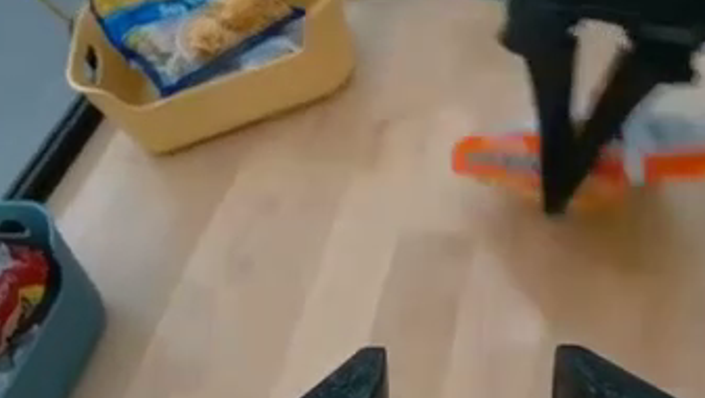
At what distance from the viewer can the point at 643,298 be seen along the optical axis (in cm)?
33.5

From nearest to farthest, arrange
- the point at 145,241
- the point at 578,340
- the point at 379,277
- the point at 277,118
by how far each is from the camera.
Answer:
1. the point at 578,340
2. the point at 379,277
3. the point at 145,241
4. the point at 277,118

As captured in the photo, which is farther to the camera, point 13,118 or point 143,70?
point 13,118

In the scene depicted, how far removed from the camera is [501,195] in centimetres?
41.2

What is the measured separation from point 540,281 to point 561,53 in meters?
0.150

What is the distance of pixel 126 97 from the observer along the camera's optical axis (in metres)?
0.548

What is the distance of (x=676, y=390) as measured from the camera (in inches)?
11.69

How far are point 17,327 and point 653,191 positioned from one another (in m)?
0.369

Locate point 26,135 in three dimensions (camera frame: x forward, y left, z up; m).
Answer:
(2.313, 1.049, 0.199)

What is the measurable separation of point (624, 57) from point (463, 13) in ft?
1.059

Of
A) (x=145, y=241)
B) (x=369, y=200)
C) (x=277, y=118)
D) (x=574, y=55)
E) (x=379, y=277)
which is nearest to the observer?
(x=574, y=55)

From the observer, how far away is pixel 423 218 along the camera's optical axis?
41.9cm

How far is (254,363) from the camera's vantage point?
0.384 metres

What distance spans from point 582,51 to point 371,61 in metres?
0.162

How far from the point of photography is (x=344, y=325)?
383mm

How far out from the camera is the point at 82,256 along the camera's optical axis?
0.494 metres

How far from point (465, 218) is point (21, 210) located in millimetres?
264

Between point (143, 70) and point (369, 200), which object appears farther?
point (143, 70)

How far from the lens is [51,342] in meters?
0.391

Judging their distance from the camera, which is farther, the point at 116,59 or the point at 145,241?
the point at 116,59

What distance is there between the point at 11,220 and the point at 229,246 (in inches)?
5.09

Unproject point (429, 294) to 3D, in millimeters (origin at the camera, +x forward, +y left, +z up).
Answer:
(379, -44, -54)

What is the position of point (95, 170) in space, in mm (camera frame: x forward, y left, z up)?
(562, 203, 21)
